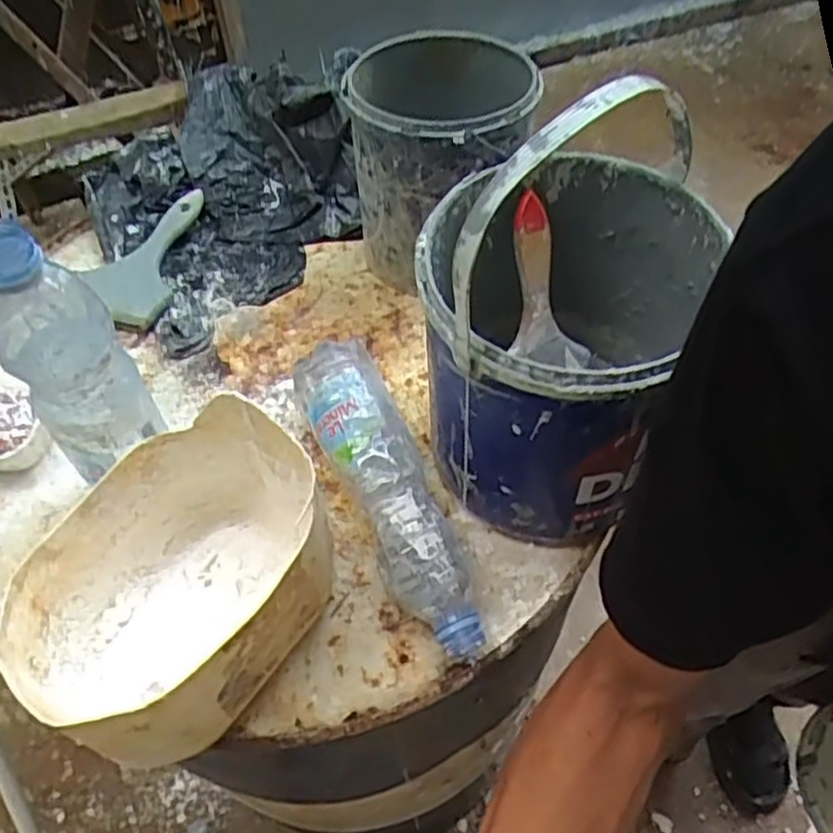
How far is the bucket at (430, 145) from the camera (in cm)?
63.7
